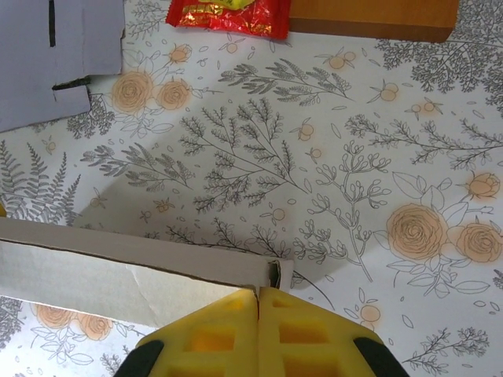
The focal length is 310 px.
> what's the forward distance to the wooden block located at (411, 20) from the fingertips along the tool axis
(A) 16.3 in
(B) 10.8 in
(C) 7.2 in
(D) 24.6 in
(C) 7.2 in
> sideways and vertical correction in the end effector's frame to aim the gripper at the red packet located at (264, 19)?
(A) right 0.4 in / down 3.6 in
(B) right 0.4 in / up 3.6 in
(B) right 0.4 in / up 3.6 in
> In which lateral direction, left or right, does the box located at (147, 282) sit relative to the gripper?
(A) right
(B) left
(B) left
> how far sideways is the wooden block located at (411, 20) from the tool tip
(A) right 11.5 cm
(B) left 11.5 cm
(A) right 11.5 cm
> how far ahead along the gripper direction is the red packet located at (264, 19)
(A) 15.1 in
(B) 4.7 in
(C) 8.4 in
(C) 8.4 in
